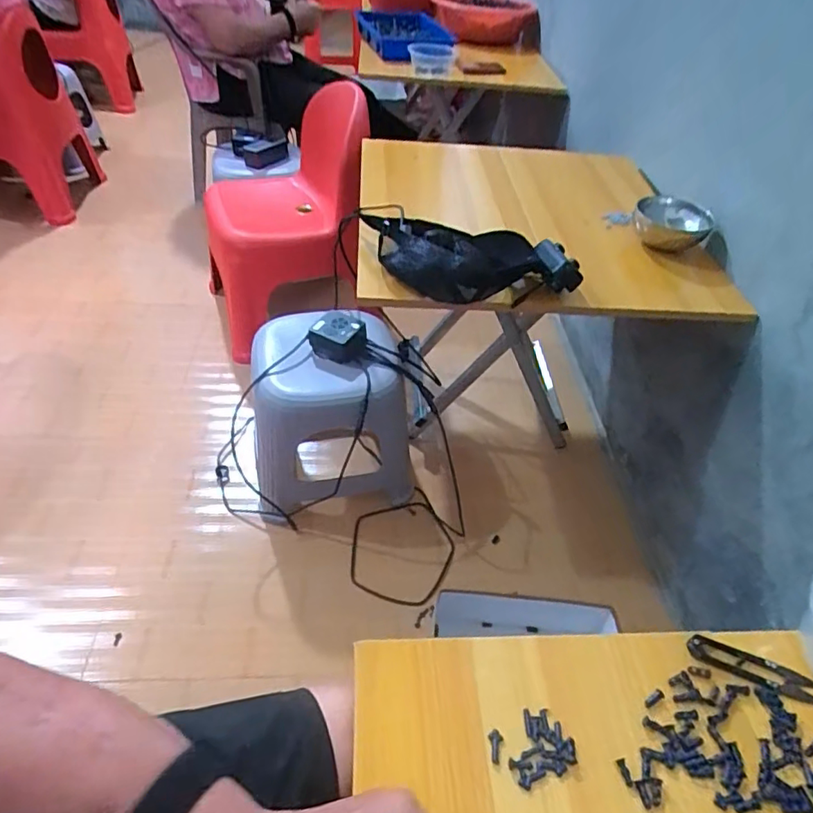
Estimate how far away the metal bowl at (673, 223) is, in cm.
90.7
